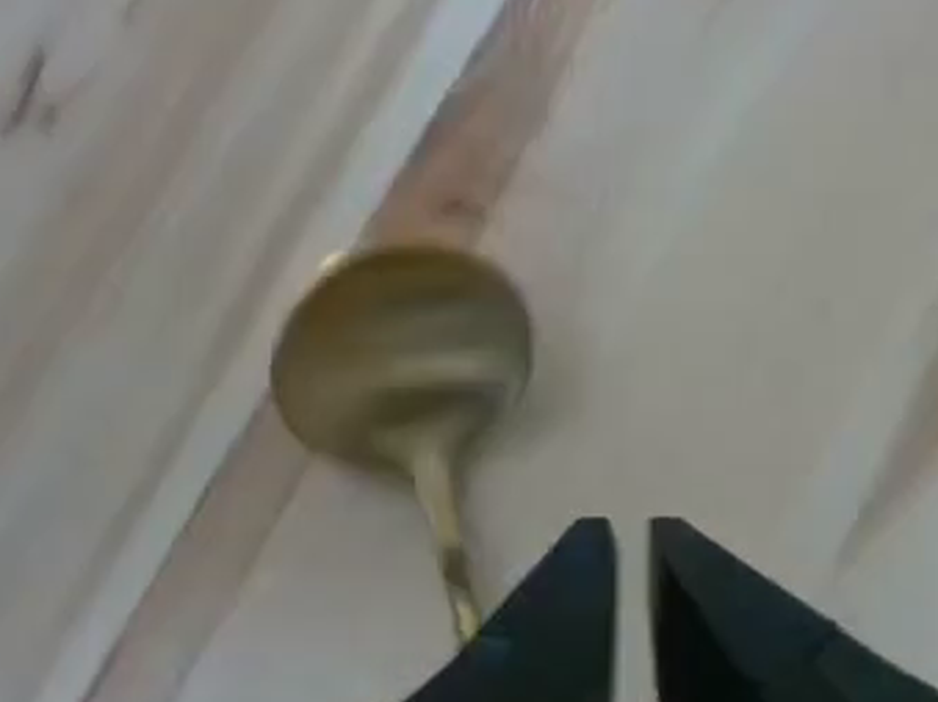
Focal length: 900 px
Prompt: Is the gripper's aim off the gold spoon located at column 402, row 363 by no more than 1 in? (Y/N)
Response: N

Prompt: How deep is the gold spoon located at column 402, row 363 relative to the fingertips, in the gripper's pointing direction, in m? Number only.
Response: 0.033

